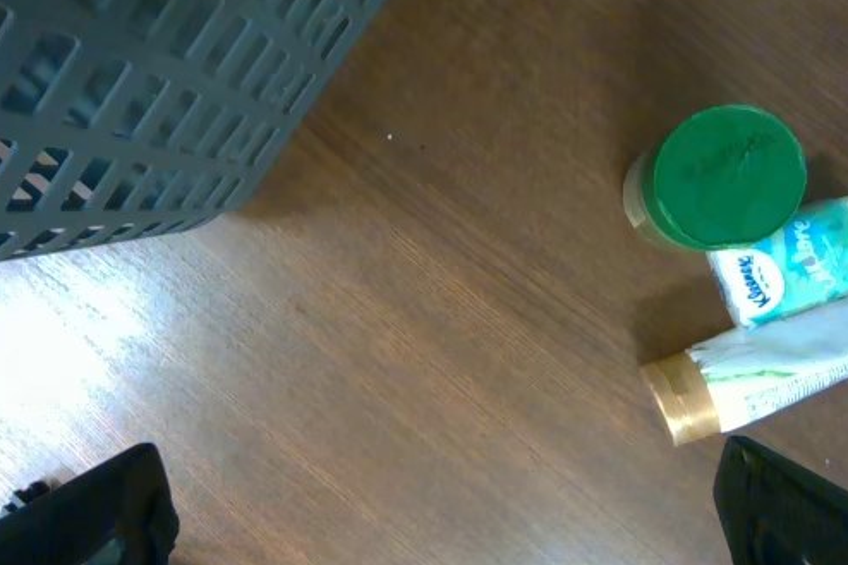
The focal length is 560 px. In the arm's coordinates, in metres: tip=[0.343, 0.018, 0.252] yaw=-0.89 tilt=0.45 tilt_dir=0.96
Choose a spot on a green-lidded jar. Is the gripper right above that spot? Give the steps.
Green-lidded jar: pixel (713, 188)
Where the gripper would land: (501, 319)
Error right in the picture: about 0.099 m
Error up in the picture: about 0.071 m
Picture right, in the arm's axes = (cos(yaw), sin(yaw)) = (cos(-0.89), sin(-0.89)) = (0.629, -0.777)
Picture up, in the arm's axes = (-sin(yaw), cos(yaw)) = (0.777, 0.629)
Move = error right * picture right + error up * picture up = 0.099 * (0.629, -0.777) + 0.071 * (0.777, 0.629) = (0.117, -0.032) m
Target = tip + move = (0.343, 0.018) + (0.117, -0.032) = (0.460, -0.014) m
Distance to move = sqrt(0.117^2 + (-0.032)^2) = 0.121 m
Lined up (within 0.02 m)? 0.121 >= 0.02, so no
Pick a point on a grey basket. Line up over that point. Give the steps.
Grey basket: pixel (110, 83)
Where the gripper would land: (501, 319)
Error right in the picture: about -0.123 m
Error up in the picture: about 0.094 m
Picture right, in the arm's axes = (cos(yaw), sin(yaw)) = (cos(-0.89), sin(-0.89)) = (0.629, -0.777)
Picture up, in the arm's axes = (-sin(yaw), cos(yaw)) = (0.777, 0.629)
Move = error right * picture right + error up * picture up = -0.123 * (0.629, -0.777) + 0.094 * (0.777, 0.629) = (-0.004, 0.155) m
Target = tip + move = (0.343, 0.018) + (-0.004, 0.155) = (0.339, 0.173) m
Distance to move = sqrt((-0.004)^2 + 0.155^2) = 0.155 m
Lined up before moving (within 0.02 m)? 0.155 >= 0.02, so no
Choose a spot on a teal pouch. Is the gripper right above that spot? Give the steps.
Teal pouch: pixel (809, 265)
Where the gripper would land: (501, 319)
Error right in the picture: about 0.165 m
Error up in the picture: about 0.036 m
Picture right, in the arm's axes = (cos(yaw), sin(yaw)) = (cos(-0.89), sin(-0.89)) = (0.629, -0.777)
Picture up, in the arm's axes = (-sin(yaw), cos(yaw)) = (0.777, 0.629)
Move = error right * picture right + error up * picture up = 0.165 * (0.629, -0.777) + 0.036 * (0.777, 0.629) = (0.132, -0.106) m
Target = tip + move = (0.343, 0.018) + (0.132, -0.106) = (0.475, -0.088) m
Distance to move = sqrt(0.132^2 + (-0.106)^2) = 0.169 m
Lined up (within 0.02 m)? 0.169 >= 0.02, so no
